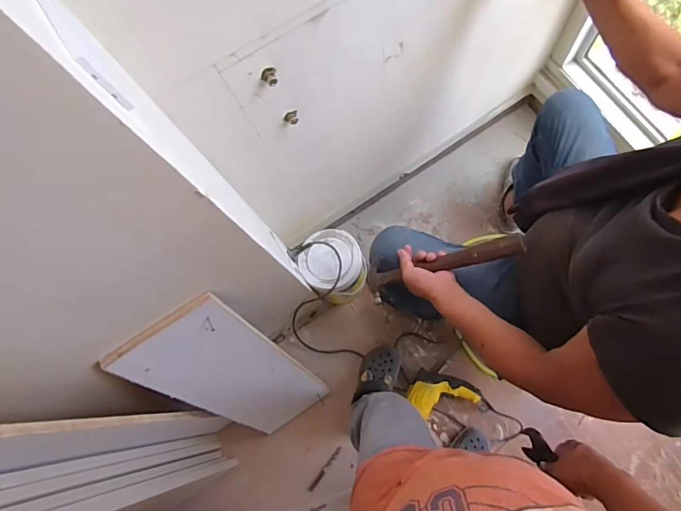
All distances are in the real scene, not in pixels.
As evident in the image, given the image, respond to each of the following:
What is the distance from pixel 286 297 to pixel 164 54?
915 mm

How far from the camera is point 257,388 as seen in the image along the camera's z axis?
111.2cm

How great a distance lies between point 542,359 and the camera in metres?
0.659

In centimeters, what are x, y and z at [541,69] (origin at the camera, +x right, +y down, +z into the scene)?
(63.9, -59.2, 135.3)

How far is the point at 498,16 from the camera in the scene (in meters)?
0.955

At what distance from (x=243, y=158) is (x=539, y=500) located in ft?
2.451

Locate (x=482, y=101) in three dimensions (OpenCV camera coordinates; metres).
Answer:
(0.418, -0.453, 1.270)

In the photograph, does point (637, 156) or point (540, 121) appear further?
point (540, 121)

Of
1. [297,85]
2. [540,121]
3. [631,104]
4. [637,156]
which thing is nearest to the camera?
[637,156]

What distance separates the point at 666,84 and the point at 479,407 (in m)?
0.945

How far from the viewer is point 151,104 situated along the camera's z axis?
0.637 m

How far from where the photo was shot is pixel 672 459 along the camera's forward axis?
118.4cm

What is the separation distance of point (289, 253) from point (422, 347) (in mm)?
518

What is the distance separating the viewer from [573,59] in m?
1.228

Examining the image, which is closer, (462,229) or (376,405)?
(376,405)

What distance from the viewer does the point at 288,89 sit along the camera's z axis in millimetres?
787

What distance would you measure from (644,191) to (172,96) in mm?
685

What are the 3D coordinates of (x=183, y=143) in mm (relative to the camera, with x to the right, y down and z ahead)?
(-240, -173, 713)

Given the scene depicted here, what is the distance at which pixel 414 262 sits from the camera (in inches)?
34.07

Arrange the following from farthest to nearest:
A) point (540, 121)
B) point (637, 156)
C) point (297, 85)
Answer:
point (540, 121)
point (297, 85)
point (637, 156)

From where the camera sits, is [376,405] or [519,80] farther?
[519,80]

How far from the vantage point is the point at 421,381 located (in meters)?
1.251

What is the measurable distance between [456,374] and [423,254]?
61.7 cm
